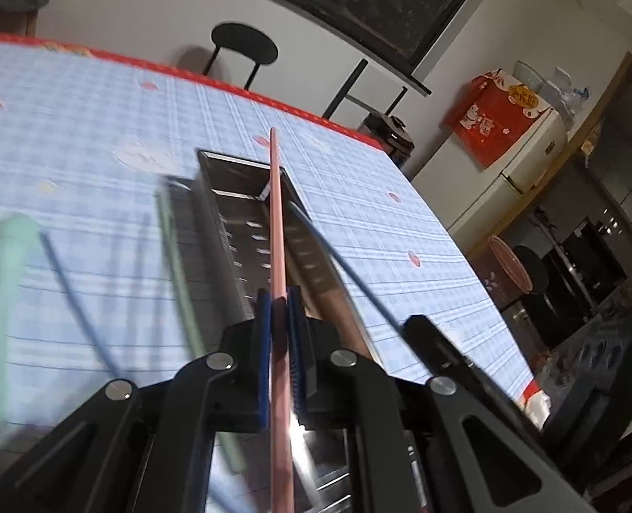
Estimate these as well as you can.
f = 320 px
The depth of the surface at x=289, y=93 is 132.0 cm.
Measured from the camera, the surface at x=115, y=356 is 15.3 cm away.
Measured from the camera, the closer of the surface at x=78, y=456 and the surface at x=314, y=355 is the surface at x=78, y=456.
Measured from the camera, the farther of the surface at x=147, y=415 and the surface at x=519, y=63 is the surface at x=519, y=63.
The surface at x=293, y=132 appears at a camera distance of 50.4 cm.
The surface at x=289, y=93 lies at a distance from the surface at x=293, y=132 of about 97.7 cm.
